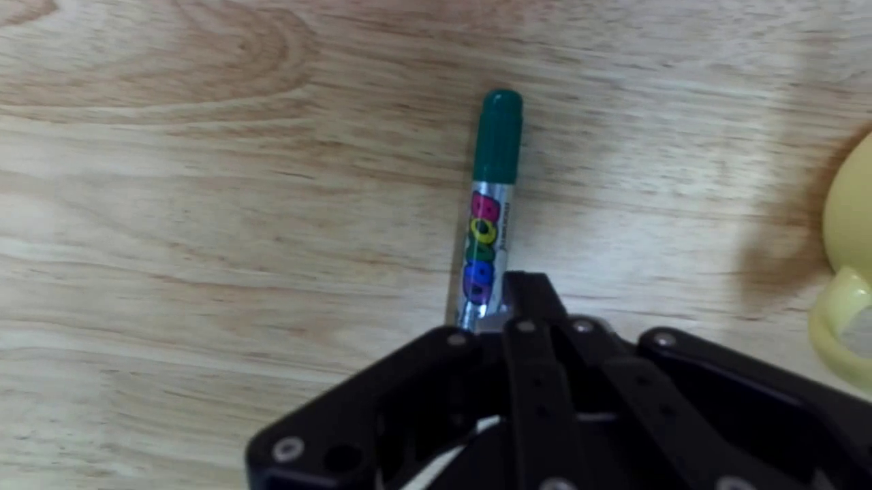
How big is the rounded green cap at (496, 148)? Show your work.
Physical size ≈ 3.4 cm
Edge pixels: (493, 182), (504, 89)
Size in the image = √((504 − 493)² + (182 − 89)²) = 94 px
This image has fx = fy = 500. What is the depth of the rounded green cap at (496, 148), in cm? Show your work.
Depth = focal length × physical size ÷ size in the image = 500 × 3.4 ÷ 94 = 18.1 cm
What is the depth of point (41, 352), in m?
0.210
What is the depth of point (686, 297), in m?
0.210
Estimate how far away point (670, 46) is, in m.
0.188
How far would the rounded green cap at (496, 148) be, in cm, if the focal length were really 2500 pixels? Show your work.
Depth = focal length × physical size ÷ size in the image = 2500 × 3.4 ÷ 94 = 90.4 cm
